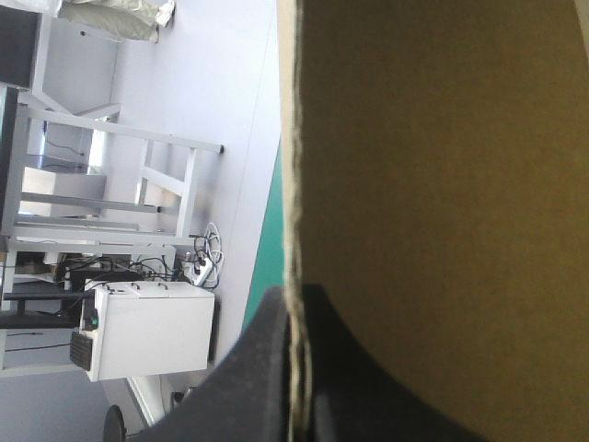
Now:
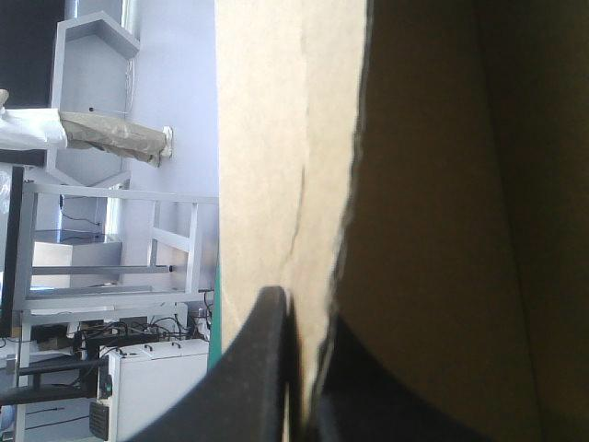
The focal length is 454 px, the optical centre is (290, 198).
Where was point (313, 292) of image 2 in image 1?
moved
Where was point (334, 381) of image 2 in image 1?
on the gripper
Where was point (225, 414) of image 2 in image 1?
on the gripper
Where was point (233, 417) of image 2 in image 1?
on the gripper
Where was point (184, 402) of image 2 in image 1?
on the gripper
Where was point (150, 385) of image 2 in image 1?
[135, 322]
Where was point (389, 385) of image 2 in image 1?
on the gripper
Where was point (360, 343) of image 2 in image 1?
on the gripper
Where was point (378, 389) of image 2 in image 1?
on the gripper
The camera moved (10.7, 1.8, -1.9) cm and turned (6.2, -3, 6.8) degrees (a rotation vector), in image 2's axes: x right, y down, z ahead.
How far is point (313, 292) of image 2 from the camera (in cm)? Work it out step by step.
Match in image 1: it moved, so can't triangulate
Depth ~ 9.0 cm
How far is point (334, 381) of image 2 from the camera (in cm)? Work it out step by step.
Match in image 1: it moves with the camera, so can't triangulate
Depth ~ 7.4 cm
